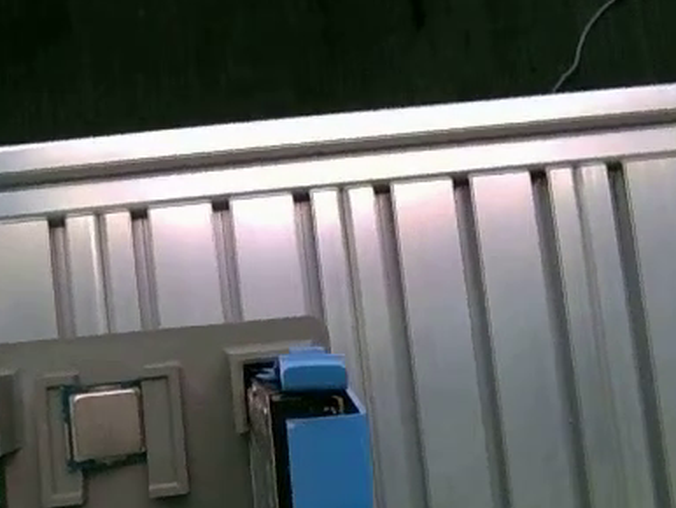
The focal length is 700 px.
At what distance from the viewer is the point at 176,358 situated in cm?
31.5

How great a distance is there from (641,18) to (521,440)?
117.4cm

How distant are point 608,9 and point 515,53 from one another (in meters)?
0.19

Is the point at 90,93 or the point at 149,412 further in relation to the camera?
the point at 90,93

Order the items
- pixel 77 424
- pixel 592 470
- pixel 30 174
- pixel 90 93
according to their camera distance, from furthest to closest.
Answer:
1. pixel 90 93
2. pixel 592 470
3. pixel 30 174
4. pixel 77 424

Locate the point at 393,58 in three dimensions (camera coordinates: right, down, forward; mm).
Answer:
(91, -331, 1224)

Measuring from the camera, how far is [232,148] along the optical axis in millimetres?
338

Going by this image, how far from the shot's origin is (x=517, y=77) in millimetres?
1250

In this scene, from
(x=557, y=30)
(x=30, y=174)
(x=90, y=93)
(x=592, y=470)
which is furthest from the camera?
(x=557, y=30)

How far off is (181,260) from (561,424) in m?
0.20

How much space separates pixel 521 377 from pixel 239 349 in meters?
0.14

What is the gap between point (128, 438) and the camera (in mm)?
299

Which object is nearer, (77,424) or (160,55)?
(77,424)

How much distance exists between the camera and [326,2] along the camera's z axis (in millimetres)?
1227

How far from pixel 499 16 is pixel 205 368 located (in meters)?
1.11

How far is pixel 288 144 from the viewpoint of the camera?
0.34 m

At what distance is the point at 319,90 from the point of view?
3.917 ft

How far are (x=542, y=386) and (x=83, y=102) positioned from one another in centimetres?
99.4

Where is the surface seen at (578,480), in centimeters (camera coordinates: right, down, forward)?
(11.7, 11.1, 34.4)

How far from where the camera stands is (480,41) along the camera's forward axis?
4.116 feet

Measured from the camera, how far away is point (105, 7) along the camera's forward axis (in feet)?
3.83

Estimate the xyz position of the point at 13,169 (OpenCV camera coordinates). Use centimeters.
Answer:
(-15.6, -4.1, 32.0)
